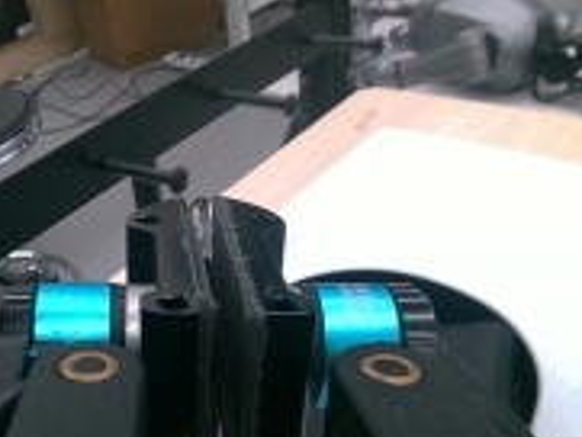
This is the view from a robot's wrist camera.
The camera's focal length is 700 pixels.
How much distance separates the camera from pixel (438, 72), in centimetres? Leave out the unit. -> 196.9
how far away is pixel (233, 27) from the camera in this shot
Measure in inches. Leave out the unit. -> 87.8
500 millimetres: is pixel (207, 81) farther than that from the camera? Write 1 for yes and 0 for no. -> 0
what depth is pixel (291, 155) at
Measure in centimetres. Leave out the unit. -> 64.1
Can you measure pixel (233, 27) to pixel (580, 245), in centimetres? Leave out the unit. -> 188.4
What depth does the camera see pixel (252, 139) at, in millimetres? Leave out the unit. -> 2079
